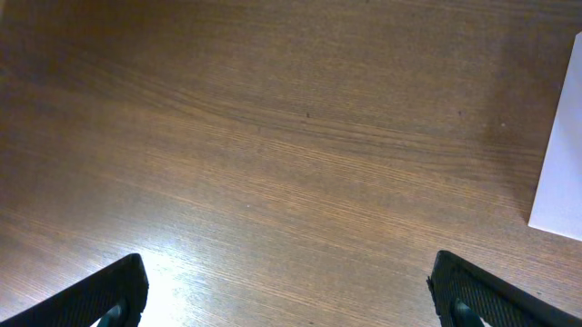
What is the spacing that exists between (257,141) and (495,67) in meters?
0.26

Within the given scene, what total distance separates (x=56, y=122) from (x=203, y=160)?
23.4 cm

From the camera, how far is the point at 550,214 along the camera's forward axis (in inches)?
10.81

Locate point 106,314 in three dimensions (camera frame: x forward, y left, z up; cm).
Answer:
(7.7, 4.9, -4.0)

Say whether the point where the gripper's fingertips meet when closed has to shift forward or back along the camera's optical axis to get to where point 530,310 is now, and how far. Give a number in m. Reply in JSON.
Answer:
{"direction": "back", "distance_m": 0.036}

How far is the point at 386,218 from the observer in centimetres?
30.7

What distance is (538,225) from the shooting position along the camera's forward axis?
10.88 inches

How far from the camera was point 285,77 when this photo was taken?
13.43 inches

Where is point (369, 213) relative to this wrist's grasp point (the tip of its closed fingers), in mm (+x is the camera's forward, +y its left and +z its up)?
(216, -83, -18)

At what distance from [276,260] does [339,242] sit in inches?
2.87

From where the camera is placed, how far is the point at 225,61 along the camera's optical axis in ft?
1.18

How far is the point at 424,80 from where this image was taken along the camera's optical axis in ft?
1.01

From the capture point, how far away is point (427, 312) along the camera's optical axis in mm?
293

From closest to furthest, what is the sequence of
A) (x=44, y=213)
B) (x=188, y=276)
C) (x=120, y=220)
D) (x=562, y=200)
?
(x=562, y=200)
(x=188, y=276)
(x=120, y=220)
(x=44, y=213)

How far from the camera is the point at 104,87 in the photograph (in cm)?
39.5

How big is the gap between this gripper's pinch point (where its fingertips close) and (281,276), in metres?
0.25

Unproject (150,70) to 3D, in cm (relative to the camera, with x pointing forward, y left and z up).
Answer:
(38.1, 18.4, 12.2)

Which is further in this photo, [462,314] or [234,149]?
[234,149]

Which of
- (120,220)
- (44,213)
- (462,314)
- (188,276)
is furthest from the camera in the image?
(44,213)

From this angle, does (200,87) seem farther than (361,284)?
Yes

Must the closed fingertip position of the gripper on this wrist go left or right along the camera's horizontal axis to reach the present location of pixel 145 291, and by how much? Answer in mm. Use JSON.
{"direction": "left", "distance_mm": 47}

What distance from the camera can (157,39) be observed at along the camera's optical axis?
38.2 centimetres

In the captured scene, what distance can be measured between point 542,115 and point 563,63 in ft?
0.18

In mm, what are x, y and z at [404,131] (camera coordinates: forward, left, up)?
(309, -118, 35)

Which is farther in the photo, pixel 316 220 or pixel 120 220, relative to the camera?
pixel 120 220

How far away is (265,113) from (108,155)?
0.725ft

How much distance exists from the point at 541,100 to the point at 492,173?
3.34 inches
